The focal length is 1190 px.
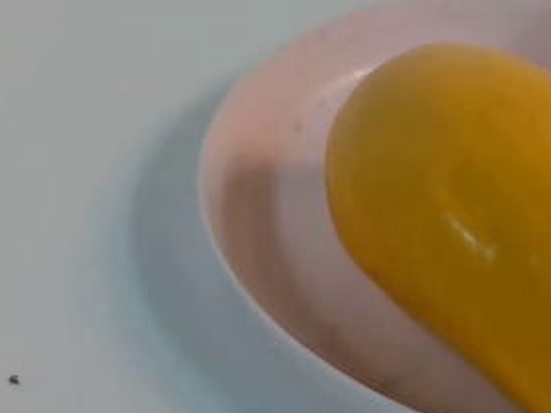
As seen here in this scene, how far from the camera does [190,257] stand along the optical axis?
12.49 inches

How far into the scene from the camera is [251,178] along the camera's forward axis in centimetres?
33.5

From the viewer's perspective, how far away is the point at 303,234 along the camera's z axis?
32.2 centimetres

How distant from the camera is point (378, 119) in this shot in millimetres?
279

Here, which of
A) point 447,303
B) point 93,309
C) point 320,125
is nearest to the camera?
point 447,303

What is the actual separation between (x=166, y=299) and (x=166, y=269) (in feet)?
0.036

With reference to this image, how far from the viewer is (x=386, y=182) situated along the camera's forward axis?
269 mm

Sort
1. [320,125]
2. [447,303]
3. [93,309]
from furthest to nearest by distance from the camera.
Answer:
1. [320,125]
2. [93,309]
3. [447,303]

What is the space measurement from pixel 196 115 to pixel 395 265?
4.66 inches

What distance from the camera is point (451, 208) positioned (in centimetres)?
25.6

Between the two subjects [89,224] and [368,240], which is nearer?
[368,240]

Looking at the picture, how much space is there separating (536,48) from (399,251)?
135 millimetres

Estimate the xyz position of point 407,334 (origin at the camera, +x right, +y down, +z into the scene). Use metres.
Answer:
(0.032, 0.032, 0.295)

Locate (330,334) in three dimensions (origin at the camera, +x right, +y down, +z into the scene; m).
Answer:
(0.014, 0.032, 0.295)

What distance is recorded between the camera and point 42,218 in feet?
1.082

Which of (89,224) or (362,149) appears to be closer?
(362,149)

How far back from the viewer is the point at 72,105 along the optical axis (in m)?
0.370

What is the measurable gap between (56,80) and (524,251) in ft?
0.620

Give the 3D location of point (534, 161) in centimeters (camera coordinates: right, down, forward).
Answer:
(5.3, -0.9, 25.5)

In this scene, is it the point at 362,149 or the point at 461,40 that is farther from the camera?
the point at 461,40

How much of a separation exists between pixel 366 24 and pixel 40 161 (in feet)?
0.351

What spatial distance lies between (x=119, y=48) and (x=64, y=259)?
0.103 m

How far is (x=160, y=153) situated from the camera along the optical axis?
1.153ft
